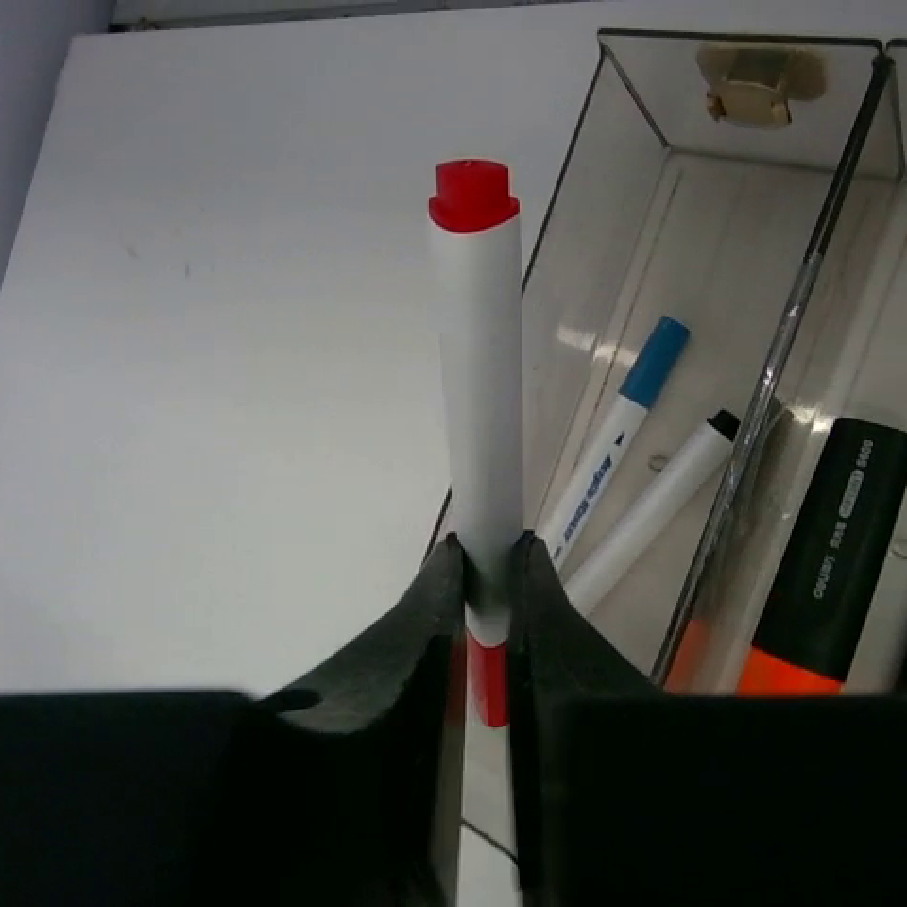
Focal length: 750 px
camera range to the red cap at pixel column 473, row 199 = 91 millimetres
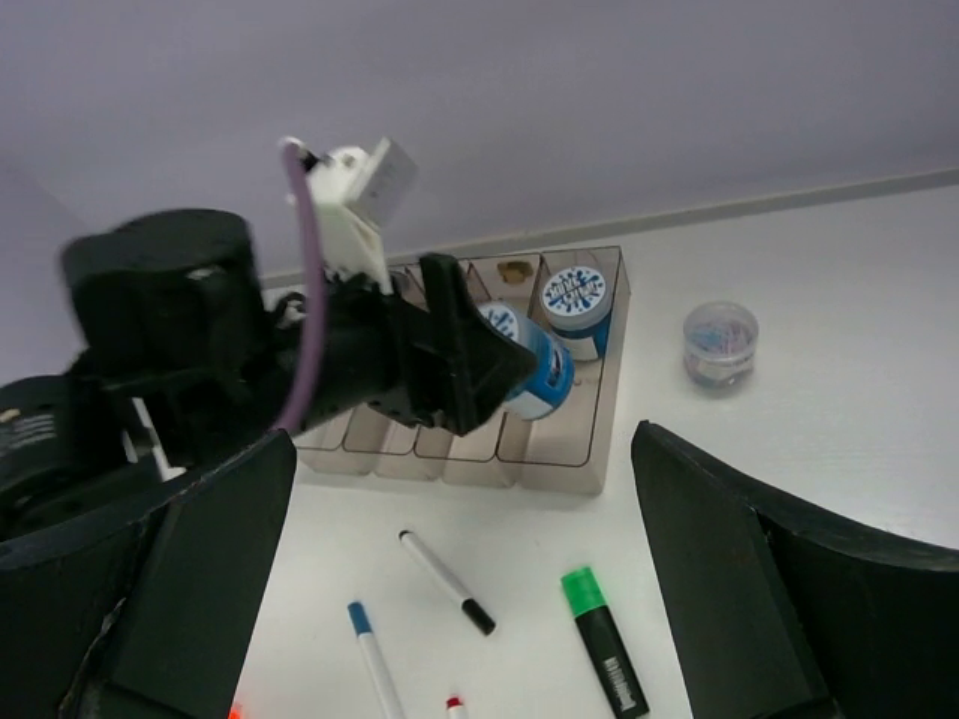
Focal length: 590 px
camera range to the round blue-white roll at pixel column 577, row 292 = 534 millimetres
